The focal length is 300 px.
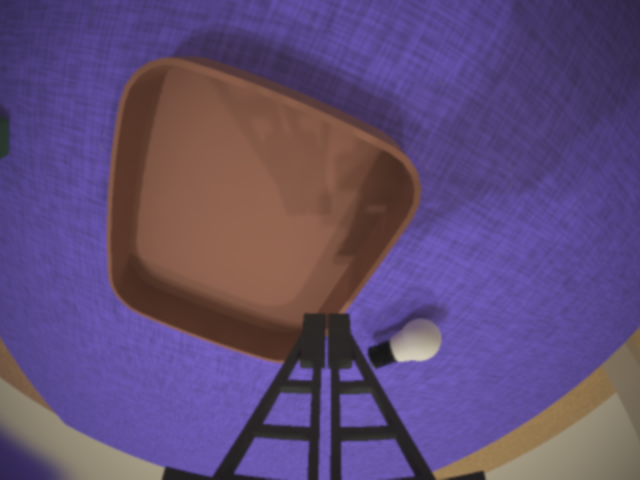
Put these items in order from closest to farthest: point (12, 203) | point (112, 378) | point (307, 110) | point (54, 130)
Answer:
point (307, 110) → point (54, 130) → point (12, 203) → point (112, 378)

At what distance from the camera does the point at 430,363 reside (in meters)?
0.219

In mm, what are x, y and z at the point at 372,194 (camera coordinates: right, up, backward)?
(24, 21, -137)

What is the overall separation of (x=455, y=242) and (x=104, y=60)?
20.4 cm

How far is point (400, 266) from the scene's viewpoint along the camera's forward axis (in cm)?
16.4

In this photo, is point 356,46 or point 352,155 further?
point 352,155

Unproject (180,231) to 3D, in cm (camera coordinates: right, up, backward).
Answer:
(-7.4, 0.5, -14.9)

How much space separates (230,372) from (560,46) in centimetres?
31.3

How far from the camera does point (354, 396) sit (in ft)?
0.814

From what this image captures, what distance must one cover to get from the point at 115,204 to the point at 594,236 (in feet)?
0.952

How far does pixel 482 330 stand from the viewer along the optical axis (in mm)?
198

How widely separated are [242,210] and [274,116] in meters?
0.048

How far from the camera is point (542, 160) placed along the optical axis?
12.6cm

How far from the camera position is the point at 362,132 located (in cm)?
9.9

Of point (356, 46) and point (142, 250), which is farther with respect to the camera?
point (142, 250)

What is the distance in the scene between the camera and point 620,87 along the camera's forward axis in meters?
0.095

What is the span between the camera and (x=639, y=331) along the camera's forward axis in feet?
4.436
